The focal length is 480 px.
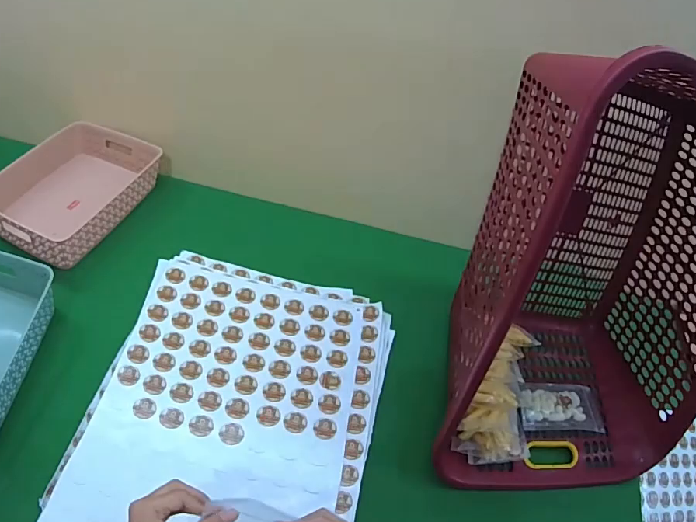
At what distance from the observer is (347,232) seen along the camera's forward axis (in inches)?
33.23

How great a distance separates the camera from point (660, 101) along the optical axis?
1.980 ft

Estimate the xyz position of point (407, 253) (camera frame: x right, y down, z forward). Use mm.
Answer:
(104, -11, 822)

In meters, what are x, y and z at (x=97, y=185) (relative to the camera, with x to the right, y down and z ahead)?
(-0.476, -0.139, 0.816)

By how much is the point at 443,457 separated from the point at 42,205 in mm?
766

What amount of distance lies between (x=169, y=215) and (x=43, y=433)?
45.4 cm

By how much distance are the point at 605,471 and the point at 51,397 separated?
0.814 m

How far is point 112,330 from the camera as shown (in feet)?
2.035

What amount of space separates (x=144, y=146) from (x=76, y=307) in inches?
14.48

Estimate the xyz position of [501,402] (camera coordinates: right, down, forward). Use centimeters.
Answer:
(20.4, 18.3, 57.8)

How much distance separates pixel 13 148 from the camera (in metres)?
0.865

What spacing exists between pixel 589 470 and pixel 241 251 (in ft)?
2.254

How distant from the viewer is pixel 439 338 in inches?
29.61

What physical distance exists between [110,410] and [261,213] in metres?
0.452

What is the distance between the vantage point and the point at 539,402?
0.669 m

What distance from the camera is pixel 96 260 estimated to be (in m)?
0.695

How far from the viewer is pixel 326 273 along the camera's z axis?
2.627ft

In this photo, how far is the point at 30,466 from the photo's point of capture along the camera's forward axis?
448 mm
